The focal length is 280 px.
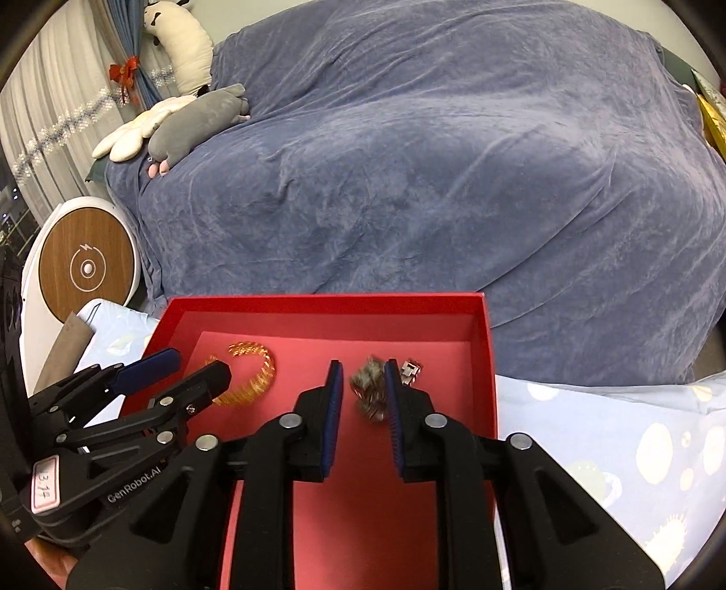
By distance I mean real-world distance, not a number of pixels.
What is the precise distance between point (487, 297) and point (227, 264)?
0.719 meters

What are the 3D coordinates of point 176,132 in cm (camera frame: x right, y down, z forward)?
(-63.8, -55.6, 67.9)

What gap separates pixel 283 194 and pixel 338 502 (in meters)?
0.590

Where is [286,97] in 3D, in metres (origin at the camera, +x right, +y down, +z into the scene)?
(-0.272, -0.702, 0.789)

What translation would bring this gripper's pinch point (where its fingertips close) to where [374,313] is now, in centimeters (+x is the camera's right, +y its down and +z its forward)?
(0.6, -2.5, 4.4)

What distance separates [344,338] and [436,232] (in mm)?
385

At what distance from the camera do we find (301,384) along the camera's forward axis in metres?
0.181

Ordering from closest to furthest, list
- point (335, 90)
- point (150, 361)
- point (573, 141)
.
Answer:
point (150, 361), point (573, 141), point (335, 90)

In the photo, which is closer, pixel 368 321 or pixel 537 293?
pixel 368 321

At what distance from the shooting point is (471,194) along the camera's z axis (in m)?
0.455

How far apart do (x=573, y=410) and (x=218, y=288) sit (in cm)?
95.4

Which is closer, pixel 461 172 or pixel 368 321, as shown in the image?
pixel 368 321

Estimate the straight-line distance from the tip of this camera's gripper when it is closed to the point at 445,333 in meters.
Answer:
0.071

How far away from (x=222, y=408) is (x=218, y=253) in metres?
0.697

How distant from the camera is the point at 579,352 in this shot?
502mm

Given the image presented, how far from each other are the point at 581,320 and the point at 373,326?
1.831 ft

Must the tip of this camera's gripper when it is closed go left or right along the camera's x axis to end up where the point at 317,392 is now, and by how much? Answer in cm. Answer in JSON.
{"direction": "left", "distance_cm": 1.7}

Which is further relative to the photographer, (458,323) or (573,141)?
(573,141)

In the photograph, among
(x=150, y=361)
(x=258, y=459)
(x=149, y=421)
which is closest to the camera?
(x=258, y=459)

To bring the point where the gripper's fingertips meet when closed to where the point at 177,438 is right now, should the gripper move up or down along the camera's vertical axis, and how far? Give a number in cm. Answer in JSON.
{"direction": "down", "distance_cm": 1.7}

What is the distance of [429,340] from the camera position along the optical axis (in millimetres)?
182

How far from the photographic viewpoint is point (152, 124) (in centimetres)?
66.3

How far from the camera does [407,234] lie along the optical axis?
541 millimetres

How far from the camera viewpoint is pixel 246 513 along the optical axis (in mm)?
42

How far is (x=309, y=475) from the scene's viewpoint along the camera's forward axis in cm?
6.6

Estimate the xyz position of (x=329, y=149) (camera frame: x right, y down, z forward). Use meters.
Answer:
(-0.068, -0.292, 0.508)

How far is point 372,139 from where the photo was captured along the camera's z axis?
1.576 ft
